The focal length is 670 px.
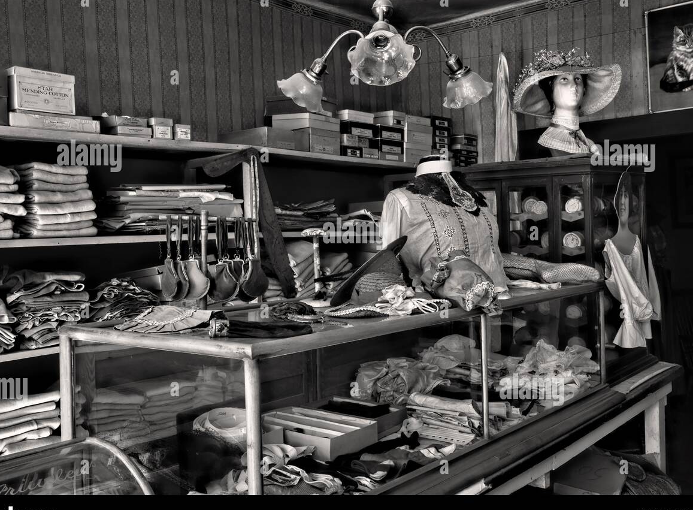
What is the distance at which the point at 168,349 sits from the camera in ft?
5.43

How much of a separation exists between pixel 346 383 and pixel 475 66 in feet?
12.1

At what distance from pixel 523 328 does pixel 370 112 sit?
271 centimetres

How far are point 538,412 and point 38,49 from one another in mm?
2942

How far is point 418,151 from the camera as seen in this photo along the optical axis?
4.96m

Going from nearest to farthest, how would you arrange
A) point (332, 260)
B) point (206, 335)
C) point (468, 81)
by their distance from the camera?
point (206, 335), point (468, 81), point (332, 260)

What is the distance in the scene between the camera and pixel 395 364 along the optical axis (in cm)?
242

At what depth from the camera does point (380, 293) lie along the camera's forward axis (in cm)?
214

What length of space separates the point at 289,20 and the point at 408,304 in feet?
11.1

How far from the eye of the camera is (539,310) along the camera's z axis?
280cm

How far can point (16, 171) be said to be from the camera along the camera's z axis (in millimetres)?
3084

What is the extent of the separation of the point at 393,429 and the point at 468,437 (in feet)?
0.80

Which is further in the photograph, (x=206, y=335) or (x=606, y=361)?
(x=606, y=361)

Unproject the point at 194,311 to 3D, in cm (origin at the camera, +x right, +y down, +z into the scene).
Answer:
(-43, 16, 190)

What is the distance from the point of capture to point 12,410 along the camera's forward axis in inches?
117

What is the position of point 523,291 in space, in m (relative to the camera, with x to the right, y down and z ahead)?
(0.66, 0.14, 2.51)

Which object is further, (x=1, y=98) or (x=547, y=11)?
(x=547, y=11)

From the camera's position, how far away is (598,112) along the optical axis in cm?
479

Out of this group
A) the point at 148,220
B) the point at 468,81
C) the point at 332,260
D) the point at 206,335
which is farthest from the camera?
the point at 332,260

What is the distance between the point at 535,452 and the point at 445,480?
488 millimetres

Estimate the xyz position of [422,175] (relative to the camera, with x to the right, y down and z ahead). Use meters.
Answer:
(0.33, -0.35, 2.93)

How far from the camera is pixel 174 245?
3.49 meters

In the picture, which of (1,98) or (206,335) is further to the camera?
(1,98)
